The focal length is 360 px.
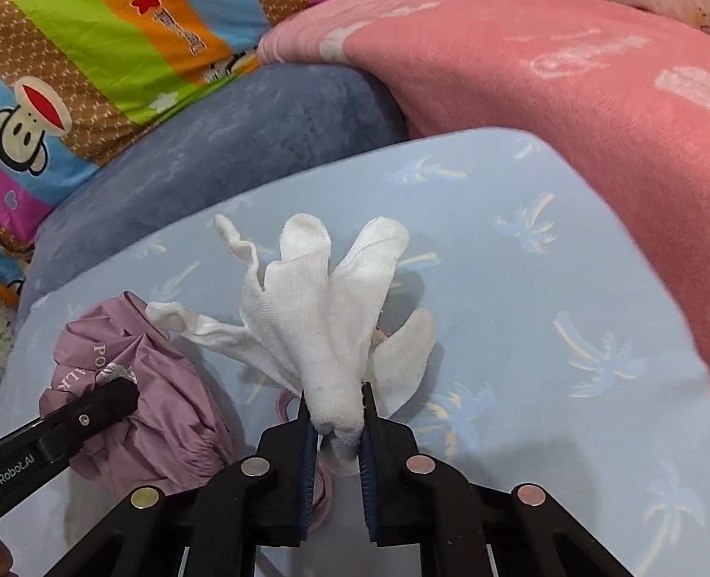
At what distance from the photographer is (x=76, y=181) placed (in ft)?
1.947

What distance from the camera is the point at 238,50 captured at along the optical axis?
0.672 m

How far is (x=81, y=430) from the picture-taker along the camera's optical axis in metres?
0.100

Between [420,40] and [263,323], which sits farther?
[420,40]

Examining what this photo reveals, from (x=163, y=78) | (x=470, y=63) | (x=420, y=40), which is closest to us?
(x=470, y=63)

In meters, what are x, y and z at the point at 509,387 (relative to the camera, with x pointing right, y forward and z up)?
(0.066, 0.139, -0.041)

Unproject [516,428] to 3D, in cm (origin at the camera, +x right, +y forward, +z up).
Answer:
(6.6, 12.7, -5.6)

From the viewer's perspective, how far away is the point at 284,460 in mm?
79

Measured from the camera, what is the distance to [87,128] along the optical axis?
1.788 ft

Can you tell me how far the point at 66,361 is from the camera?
14.0cm

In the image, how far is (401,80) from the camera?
416 mm

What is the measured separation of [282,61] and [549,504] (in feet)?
2.730

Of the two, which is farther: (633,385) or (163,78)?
(163,78)

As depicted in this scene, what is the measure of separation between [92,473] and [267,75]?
0.714 m

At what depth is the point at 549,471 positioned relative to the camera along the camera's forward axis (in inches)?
4.41

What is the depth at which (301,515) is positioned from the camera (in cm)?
6.4

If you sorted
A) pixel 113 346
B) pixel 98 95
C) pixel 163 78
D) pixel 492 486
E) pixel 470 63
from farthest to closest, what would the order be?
1. pixel 163 78
2. pixel 98 95
3. pixel 470 63
4. pixel 113 346
5. pixel 492 486

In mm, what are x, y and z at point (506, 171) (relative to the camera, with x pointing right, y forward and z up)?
(105, 224, 82)

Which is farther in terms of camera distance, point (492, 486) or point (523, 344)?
point (523, 344)

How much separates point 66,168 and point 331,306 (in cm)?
79.6

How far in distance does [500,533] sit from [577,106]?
29.1 cm

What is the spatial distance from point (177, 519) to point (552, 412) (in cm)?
13.8

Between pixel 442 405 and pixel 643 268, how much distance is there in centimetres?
13.7
